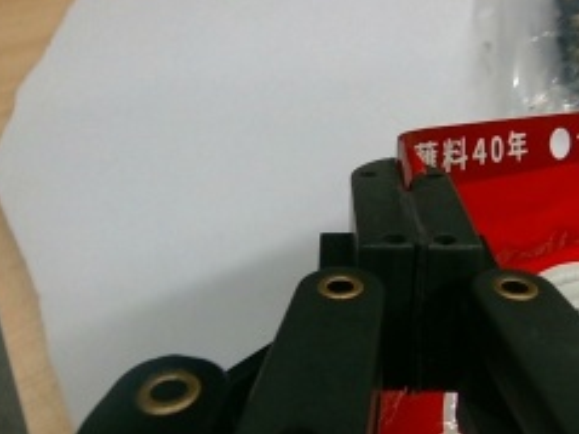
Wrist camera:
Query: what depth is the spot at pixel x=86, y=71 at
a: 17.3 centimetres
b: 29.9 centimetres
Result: b
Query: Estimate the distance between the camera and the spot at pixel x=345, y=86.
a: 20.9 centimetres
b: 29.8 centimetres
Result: b
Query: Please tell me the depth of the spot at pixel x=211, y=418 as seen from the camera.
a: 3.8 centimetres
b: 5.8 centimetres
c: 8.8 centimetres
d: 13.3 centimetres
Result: b
